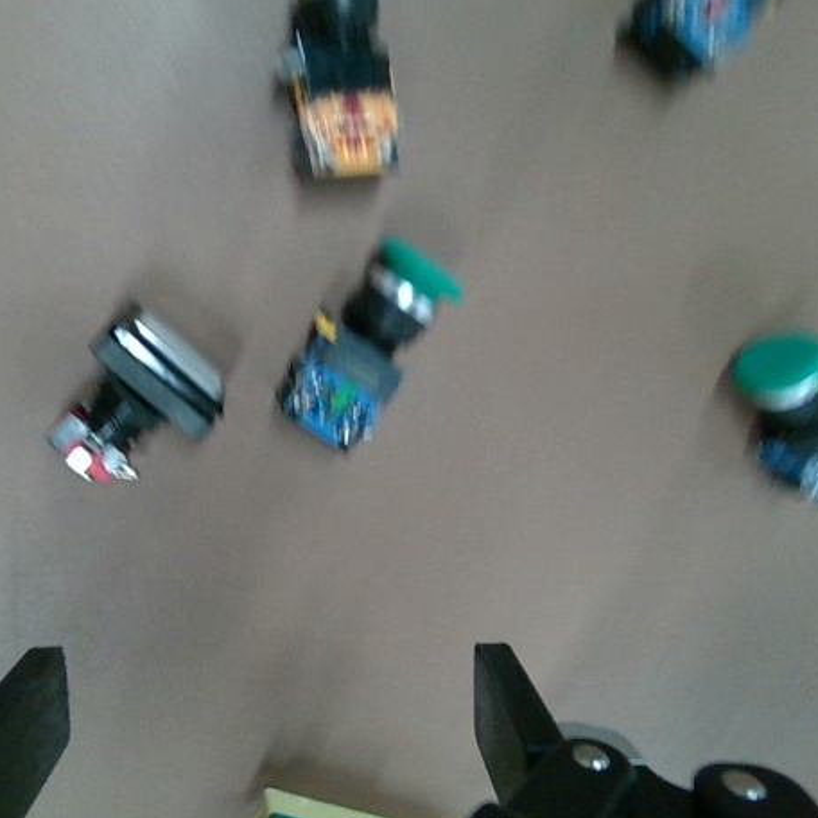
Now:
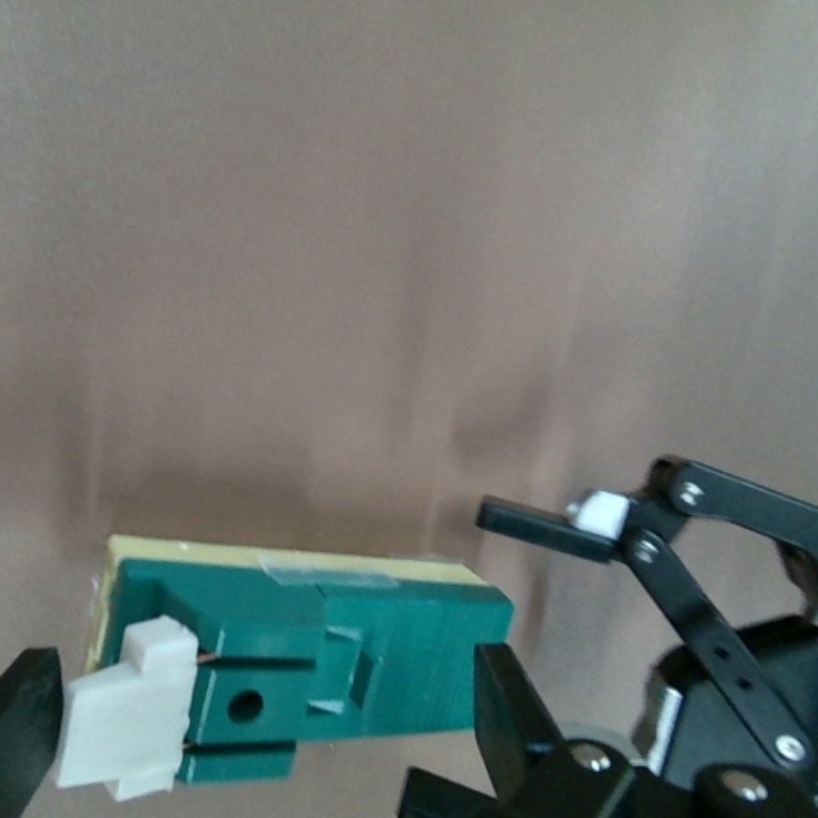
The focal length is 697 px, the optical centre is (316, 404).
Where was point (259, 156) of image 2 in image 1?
[405, 606]
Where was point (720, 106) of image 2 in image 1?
[724, 587]
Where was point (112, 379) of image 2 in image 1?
[293, 709]
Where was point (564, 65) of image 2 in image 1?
[612, 563]
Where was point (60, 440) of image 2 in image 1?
[258, 735]
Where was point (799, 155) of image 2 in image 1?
[783, 618]
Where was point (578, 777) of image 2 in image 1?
on the gripper
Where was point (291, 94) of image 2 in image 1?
[433, 576]
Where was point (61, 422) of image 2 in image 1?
[261, 726]
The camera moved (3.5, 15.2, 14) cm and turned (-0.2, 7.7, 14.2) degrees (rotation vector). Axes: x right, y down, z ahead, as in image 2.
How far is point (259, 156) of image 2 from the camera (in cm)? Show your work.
Match in image 1: (405, 606)
Lens distortion: small
With the camera's turn undone = (405, 606) rotated by (0.2, -7.7, -14.2) degrees = (358, 585)
Disparity in y = 585 - 156 = 429 px
Pixels from centre = 585 - 404 = 181 px
Depth = (focal length * move down - pixels from centre * move ahead) / disparity = (697 * 15.2 - 181 * 14) / 429 = (10594.4 - 2534) / 429 = 8060.4 / 429 = 18.8 cm
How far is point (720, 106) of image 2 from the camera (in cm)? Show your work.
Match in image 1: (724, 587)
Lens distortion: small
With the camera's turn undone = (724, 587) rotated by (0.2, -7.7, -14.2) degrees = (636, 485)
Disparity in y = 485 - 106 = 379 px
Pixels from centre = 485 - 404 = 81 px
Depth = (focal length * move down - pixels from centre * move ahead) / disparity = (697 * 15.2 - 81 * 14) / 379 = (10594.4 - 1134) / 379 = 9460.4 / 379 = 25.0 cm
